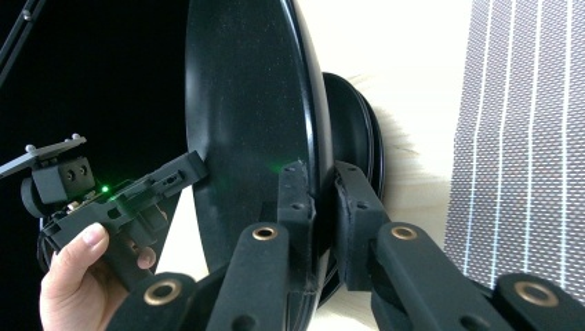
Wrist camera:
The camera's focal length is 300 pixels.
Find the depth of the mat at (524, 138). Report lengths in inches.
Close to 6.0 in.
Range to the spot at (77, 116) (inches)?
Estimated at 40.2 in.
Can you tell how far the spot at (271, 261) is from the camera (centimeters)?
The depth is 6.1 cm.
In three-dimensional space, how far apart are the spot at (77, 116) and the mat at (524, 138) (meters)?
Looks like 1.226 m.
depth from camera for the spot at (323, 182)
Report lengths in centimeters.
Depth: 8.7 cm.
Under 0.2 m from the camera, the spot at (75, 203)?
nope
